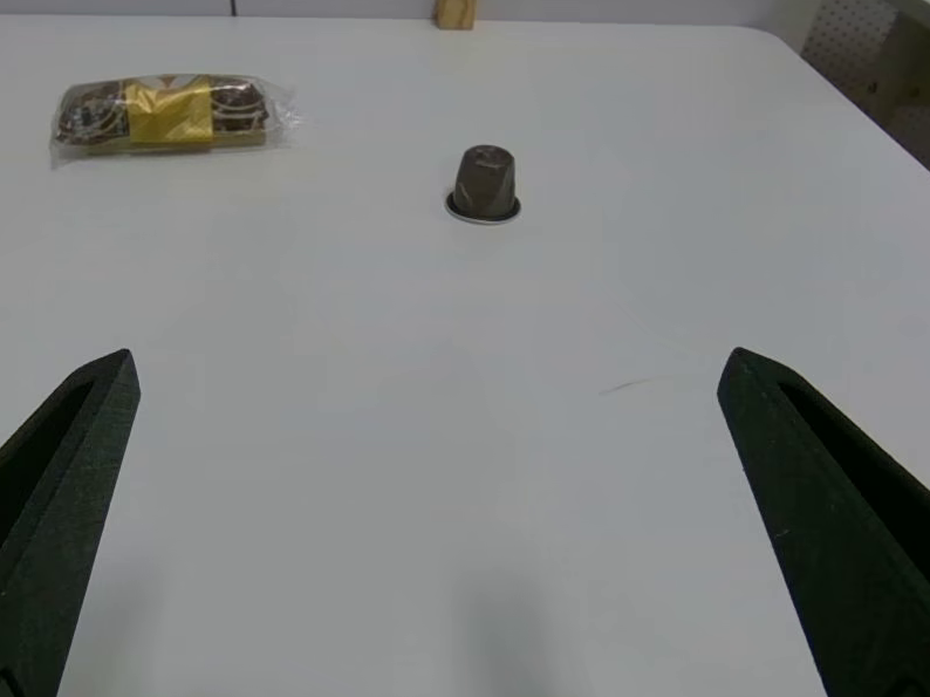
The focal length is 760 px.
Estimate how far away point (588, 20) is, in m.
0.57
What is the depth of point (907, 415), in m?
0.26
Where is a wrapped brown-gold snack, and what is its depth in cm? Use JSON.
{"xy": [171, 110], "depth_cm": 38.2}
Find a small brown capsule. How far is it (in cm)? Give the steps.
Position in the image: (484, 185)
Edges: (482, 144), (482, 221)
Apparent size = 221 − 144 = 77 px
Real size ≈ 3.5 cm
Distance = focal length × real size / apparent size = 760 × 3.5 / 77 = 34.5 cm
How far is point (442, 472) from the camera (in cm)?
24.3
